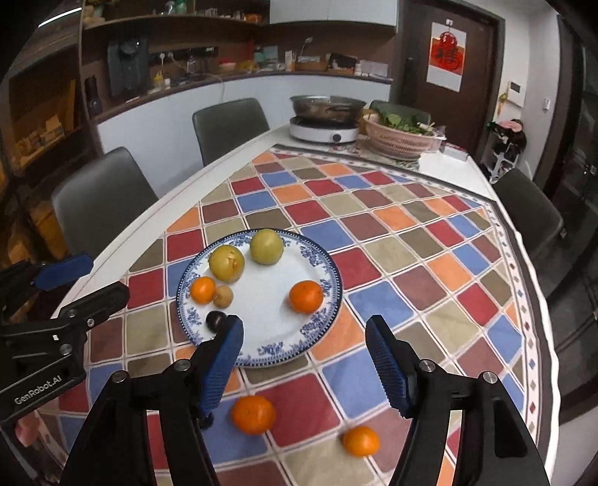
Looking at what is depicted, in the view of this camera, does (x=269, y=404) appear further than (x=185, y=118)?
No

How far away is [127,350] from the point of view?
220 millimetres

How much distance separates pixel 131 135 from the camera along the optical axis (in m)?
0.72

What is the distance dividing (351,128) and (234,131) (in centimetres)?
46.8

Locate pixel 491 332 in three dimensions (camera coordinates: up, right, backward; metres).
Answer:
(-0.124, 0.278, -0.234)

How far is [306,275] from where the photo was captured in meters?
0.31

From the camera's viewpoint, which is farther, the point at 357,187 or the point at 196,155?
the point at 196,155

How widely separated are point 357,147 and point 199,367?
79.0cm

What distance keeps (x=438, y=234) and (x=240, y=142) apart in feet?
2.65

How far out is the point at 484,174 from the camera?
1.56 metres

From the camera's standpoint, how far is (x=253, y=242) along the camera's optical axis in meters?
0.32

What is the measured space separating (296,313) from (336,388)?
0.10 metres

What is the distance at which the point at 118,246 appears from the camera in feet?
1.21

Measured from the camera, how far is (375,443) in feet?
0.46

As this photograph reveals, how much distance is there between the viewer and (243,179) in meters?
0.53

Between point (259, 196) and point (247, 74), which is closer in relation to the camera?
point (259, 196)

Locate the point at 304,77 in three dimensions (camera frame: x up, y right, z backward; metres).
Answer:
(1.348, 0.039, -1.567)
